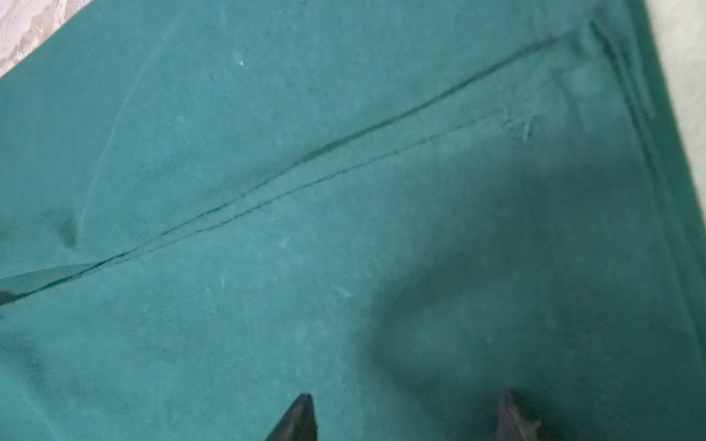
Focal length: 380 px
<question>Let me know the depth of point column 505, row 36.</question>
<answer>About 9.0 cm</answer>
<question>Let me know the depth of point column 195, row 155.</question>
<answer>About 15.1 cm</answer>
<question>Let me know the depth of point column 687, row 179.</question>
<answer>About 7.4 cm</answer>
<question>Let me know the depth of point column 414, row 20.</question>
<answer>About 10.4 cm</answer>
<question>Let me know the depth of point column 341, row 246.</question>
<answer>About 11.6 cm</answer>
<question>Let me know the depth of point column 309, row 310.</question>
<answer>About 12.3 cm</answer>
